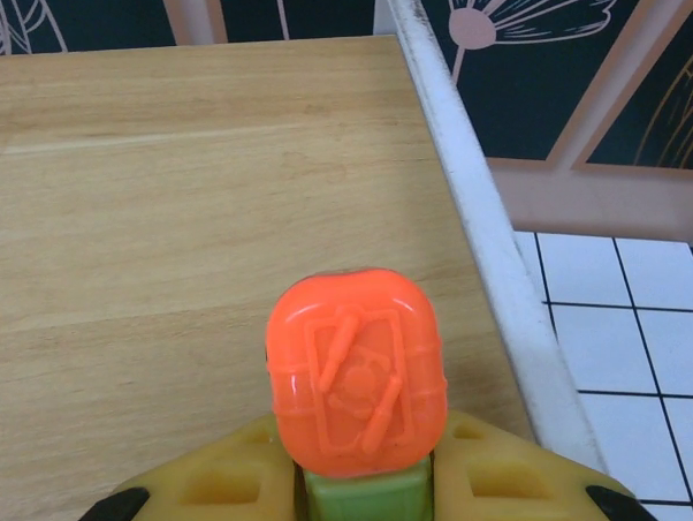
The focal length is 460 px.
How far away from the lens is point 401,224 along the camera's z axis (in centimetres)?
14.8

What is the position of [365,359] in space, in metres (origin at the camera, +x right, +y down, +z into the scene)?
(0.003, 0.014, 0.065)

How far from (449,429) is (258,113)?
13.6cm

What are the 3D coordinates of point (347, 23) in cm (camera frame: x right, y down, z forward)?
(0.1, -18.3, 35.5)

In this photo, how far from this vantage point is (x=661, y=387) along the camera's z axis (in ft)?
1.527

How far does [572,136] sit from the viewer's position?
0.443 m

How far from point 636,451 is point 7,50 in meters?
0.674

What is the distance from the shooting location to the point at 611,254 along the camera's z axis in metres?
0.550

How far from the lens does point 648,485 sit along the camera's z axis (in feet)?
1.364

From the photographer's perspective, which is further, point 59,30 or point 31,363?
point 59,30

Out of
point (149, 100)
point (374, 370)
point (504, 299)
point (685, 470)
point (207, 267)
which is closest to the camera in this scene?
point (374, 370)

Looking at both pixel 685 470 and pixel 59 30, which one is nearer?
pixel 59 30

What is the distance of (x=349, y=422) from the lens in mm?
65

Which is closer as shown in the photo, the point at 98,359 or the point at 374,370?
the point at 374,370

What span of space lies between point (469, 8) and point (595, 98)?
152mm

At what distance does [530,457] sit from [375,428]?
0.026m

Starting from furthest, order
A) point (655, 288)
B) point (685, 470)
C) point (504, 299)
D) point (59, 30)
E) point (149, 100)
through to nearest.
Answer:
point (655, 288) → point (685, 470) → point (59, 30) → point (149, 100) → point (504, 299)

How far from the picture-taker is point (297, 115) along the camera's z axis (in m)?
0.172

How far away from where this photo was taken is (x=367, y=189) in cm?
15.5

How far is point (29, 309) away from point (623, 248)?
1.999ft

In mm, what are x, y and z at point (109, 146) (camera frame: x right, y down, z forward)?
(-83, -40, 160)

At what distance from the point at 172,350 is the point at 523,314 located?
3.58 inches

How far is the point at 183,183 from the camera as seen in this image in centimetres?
15.3
